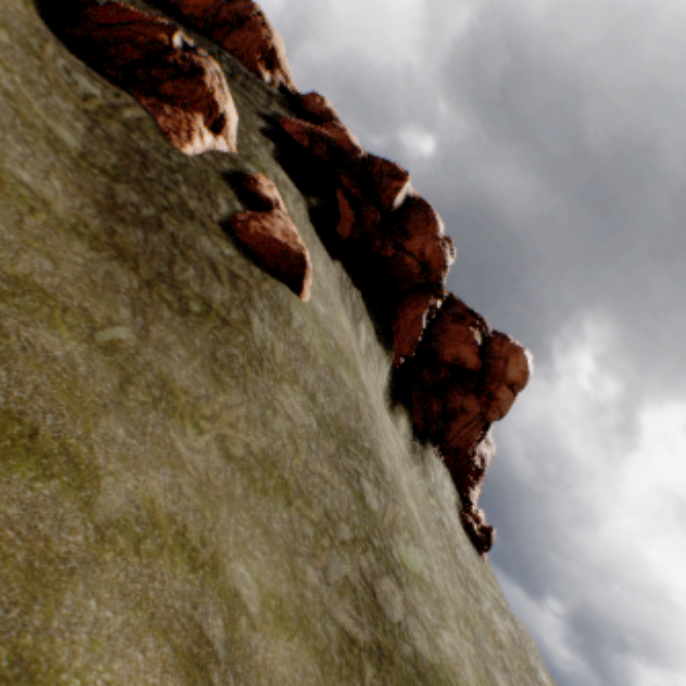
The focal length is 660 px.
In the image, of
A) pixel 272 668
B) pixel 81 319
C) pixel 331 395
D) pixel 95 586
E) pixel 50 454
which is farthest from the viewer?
pixel 331 395

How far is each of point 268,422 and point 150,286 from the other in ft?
13.0

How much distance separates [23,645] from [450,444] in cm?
3228

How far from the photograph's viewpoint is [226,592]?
11.2 metres

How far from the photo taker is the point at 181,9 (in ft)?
113

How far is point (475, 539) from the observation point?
1379 inches

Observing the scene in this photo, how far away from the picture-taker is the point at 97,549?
9.02 meters

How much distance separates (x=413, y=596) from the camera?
58.0 feet

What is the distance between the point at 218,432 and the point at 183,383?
1.23 metres

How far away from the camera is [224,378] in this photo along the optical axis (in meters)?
15.0

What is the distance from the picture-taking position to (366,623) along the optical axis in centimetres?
1498

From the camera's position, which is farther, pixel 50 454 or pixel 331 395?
pixel 331 395

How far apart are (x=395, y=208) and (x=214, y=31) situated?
12.5 meters

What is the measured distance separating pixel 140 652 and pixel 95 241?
28.5ft

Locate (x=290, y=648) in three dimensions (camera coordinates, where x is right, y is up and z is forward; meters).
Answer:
(-1.02, -5.95, 12.16)

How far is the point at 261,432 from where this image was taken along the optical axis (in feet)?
50.2

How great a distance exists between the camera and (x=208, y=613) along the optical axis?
1043 centimetres

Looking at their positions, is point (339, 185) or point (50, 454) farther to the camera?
point (339, 185)

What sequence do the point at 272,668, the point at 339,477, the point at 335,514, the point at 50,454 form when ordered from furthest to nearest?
the point at 339,477 → the point at 335,514 → the point at 272,668 → the point at 50,454

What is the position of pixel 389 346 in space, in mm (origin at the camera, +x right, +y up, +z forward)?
(2145, -288, 29958)

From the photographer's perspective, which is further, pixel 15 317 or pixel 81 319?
pixel 81 319

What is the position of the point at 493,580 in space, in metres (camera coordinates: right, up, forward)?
(8.42, -13.26, 34.64)

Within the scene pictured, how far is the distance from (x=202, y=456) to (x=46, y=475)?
4.09 m
